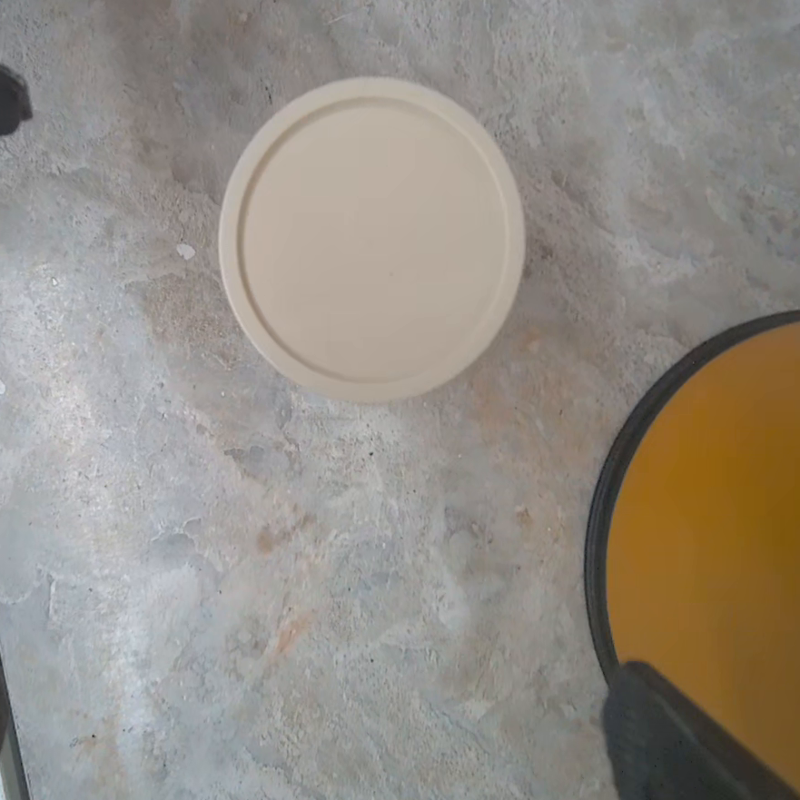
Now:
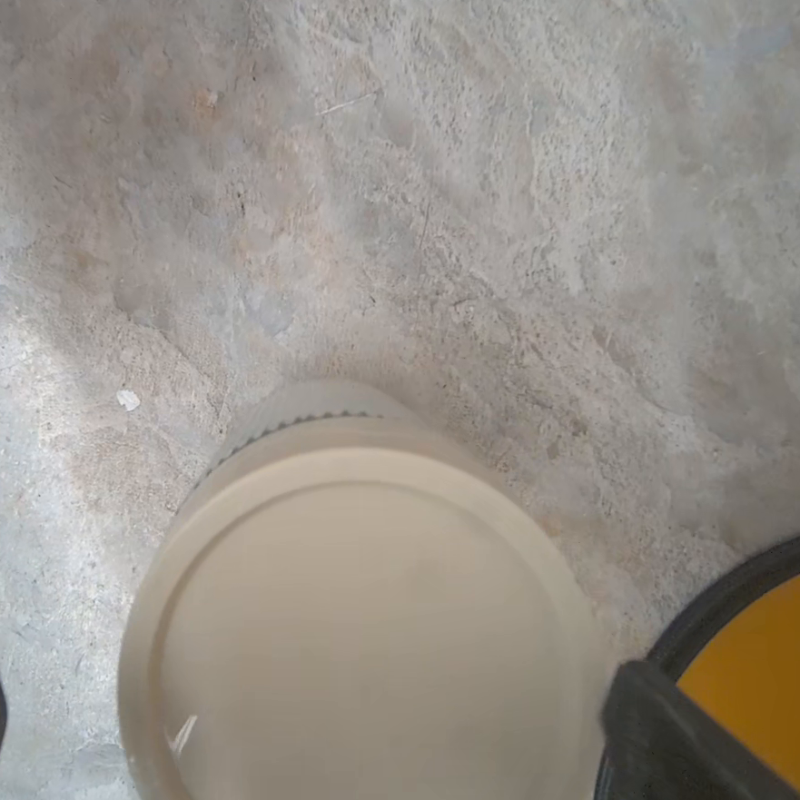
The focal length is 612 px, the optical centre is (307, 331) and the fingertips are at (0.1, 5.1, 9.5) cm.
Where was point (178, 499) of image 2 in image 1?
[225, 309]
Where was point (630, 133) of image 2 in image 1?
[568, 24]
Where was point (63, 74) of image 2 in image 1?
[128, 7]
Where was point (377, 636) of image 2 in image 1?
[382, 209]
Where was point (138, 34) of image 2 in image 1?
out of view
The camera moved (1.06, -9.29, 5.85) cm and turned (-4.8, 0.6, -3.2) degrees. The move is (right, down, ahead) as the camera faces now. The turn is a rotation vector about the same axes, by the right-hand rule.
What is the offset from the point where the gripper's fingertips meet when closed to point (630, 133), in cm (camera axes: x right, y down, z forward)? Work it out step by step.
Same point in image 1: (568, 24)
Lens distortion: small, but non-square pixels can throw off triangulation
Estimated depth ≈ 24.7 cm
Right of the camera ≈ 13.1 cm
Down from the camera ≈ -7.5 cm
Offset = (right, down, depth) − fingertips = (13.1, -7.5, 24.7) − (0.1, 5.1, 9.5) = (13.0, -12.6, 15.2) cm
Between the fingers? no
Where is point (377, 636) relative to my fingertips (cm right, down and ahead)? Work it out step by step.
Same point in image 1: (382, 209)
Lens distortion: small
Without the rotation = (382, 209) rotated by (4.8, -0.6, 3.2) degrees = (385, 159)
Shift in y = 159 − 636 = -477 px
Pixels from centre = 159 − 331 = -172 px
Depth = (focal length × move down − pixels from centre × move ahead) / shift = (612 × (-9.29) − (-172) × 5.85) / (-477) = (-5685.48 − (-1006.2)) / (-477) = -4679.28 / (-477) = 9.8 cm
Right of the camera ≈ 1.1 cm
Down from the camera ≈ 4.5 cm
Offset = (right, down, depth) − fingertips = (1.1, 4.5, 9.8) − (0.1, 5.1, 9.5) = (1.0, -0.6, 0.3) cm
Between the fingers? yes
